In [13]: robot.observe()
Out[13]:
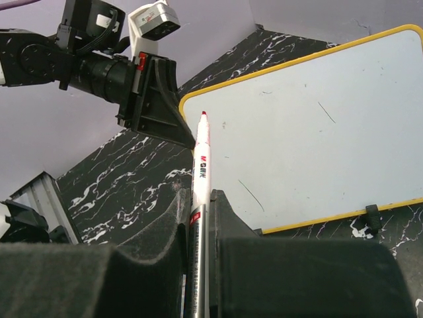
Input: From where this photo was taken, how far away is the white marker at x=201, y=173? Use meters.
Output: The white marker at x=201, y=173 lies at roughly 0.150 m from the camera.
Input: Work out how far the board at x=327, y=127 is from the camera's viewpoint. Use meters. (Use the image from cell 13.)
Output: The board at x=327, y=127 sits 0.351 m from the camera.
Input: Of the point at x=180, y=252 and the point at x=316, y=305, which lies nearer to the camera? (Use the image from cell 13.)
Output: Between the point at x=180, y=252 and the point at x=316, y=305, the one closer to the camera is the point at x=316, y=305.
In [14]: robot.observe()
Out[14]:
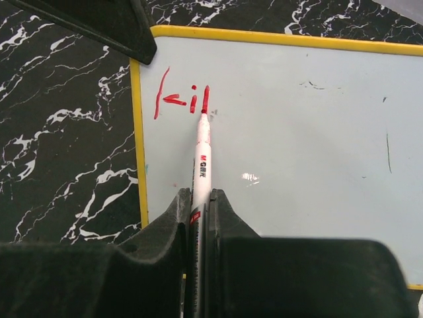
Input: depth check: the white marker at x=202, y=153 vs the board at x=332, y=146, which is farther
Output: Of the white marker at x=202, y=153 and the board at x=332, y=146, the camera is farther from the board.
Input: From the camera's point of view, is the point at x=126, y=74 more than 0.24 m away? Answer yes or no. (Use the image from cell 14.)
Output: Yes
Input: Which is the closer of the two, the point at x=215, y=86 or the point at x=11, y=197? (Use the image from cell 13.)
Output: Comparing how far the point at x=215, y=86 and the point at x=11, y=197 are from the camera, the nearer is the point at x=215, y=86.
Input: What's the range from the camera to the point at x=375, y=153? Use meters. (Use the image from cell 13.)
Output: Along the camera's viewing axis, the point at x=375, y=153 is 0.346 m out.
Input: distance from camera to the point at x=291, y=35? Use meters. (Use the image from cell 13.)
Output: As far as I can tell, the point at x=291, y=35 is 0.804 m from the camera.
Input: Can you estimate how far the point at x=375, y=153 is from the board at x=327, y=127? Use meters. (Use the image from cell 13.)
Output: The board at x=327, y=127 and the point at x=375, y=153 sit about 0.067 m from each other.
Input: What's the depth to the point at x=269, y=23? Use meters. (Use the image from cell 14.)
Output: Along the camera's viewing axis, the point at x=269, y=23 is 0.452 m out.
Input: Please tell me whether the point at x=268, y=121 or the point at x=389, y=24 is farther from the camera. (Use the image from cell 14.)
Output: Measured from the camera, the farther of the point at x=268, y=121 and the point at x=389, y=24 is the point at x=389, y=24.
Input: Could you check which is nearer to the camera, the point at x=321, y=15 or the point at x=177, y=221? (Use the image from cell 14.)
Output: Between the point at x=321, y=15 and the point at x=177, y=221, the one that comes first in depth is the point at x=177, y=221.
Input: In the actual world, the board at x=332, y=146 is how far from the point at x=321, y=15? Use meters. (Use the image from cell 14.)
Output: The board at x=332, y=146 and the point at x=321, y=15 sit about 0.366 m from each other.
